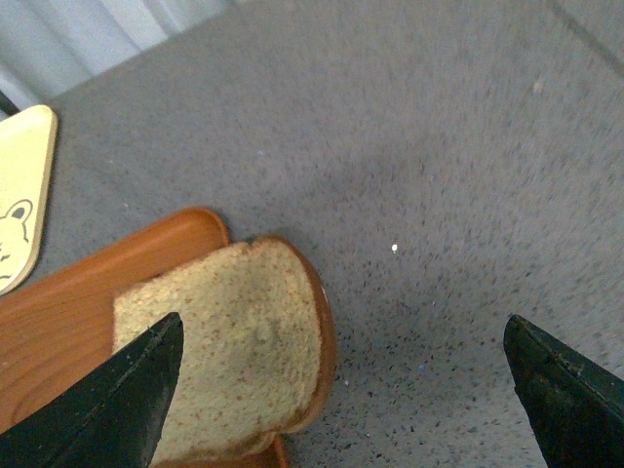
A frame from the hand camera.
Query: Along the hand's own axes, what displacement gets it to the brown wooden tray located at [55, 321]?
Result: Left by 0.202 m, then down by 0.129 m, then forward by 0.143 m
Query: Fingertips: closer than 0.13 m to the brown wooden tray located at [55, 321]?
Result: No
